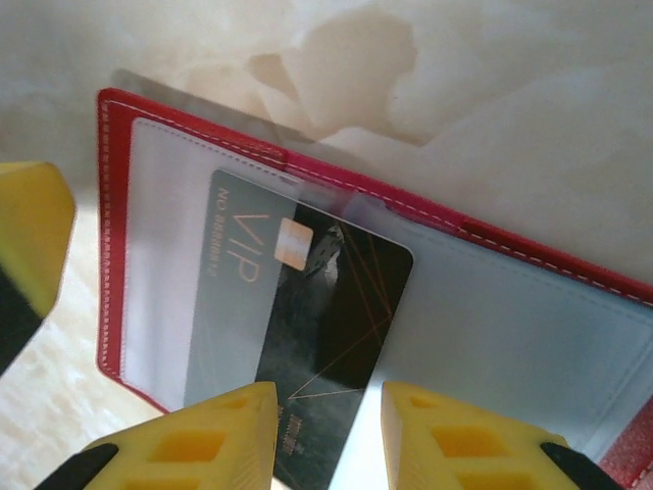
Question: Depth to the credit card @ column 307, row 306, please. Measure in inches. A rough figure will do. Write numbers in words.
Answer: four inches

Question: How far back from the lens is pixel column 160, row 54 (inches)? A rough figure will do. Write numbers in words.
Answer: four inches

Question: depth of pixel column 642, row 272
Measure in inches. A rough figure will do. Write numbers in words.
Answer: three inches

Question: dist the credit card @ column 307, row 306 to pixel column 292, row 55 (inches)? A rough figure will do. Write numbers in words.
Answer: two inches

Question: Determine the distance from pixel column 642, row 272 to pixel column 353, row 116. Measure in inches. A rough figure will do. Write numbers in words.
Answer: three inches

Question: pixel column 353, row 116 further than 2 inches from cam
Answer: yes

